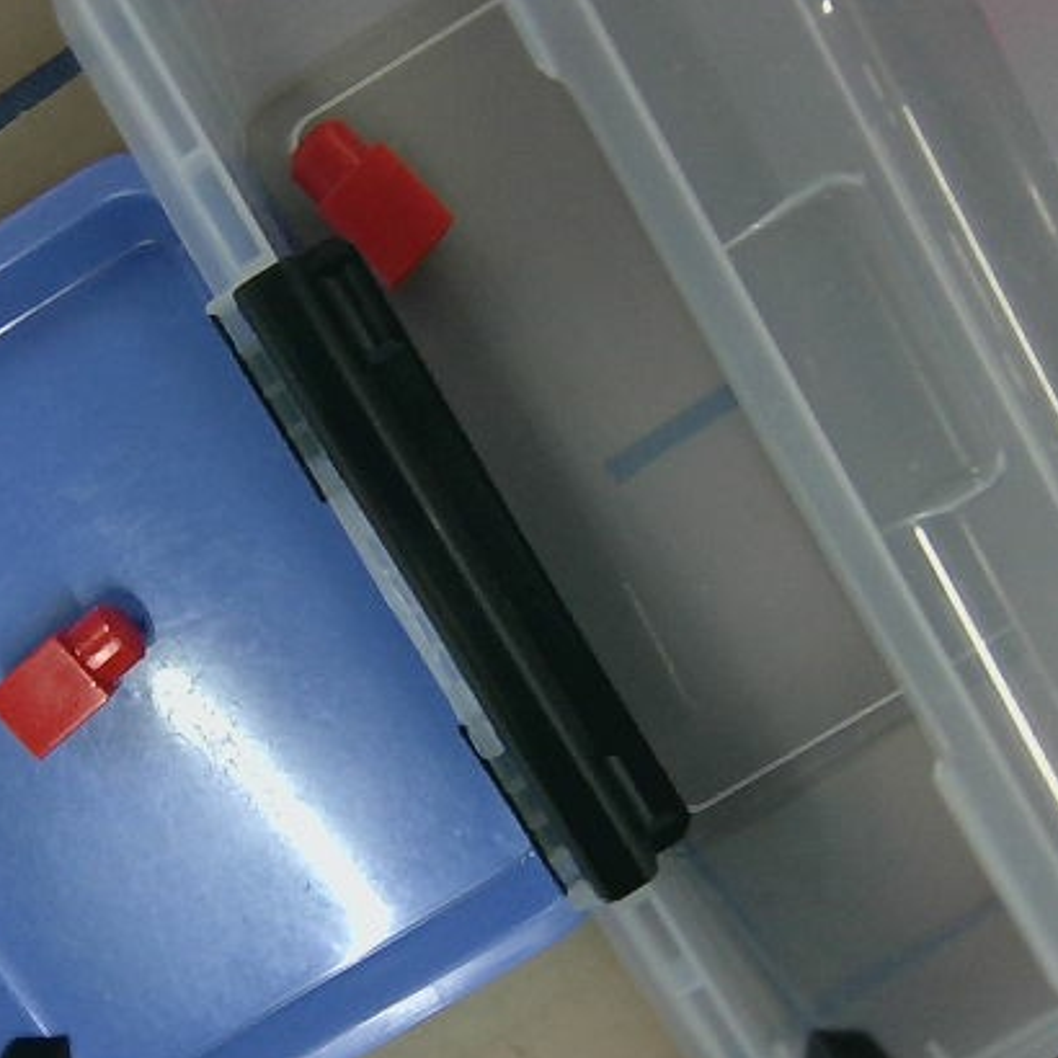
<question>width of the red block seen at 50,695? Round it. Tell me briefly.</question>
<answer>3 cm</answer>
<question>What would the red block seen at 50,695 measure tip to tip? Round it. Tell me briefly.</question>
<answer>It's about 6 cm long.</answer>
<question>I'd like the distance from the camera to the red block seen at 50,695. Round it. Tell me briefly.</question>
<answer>It's roughly 44 cm from the lens.</answer>
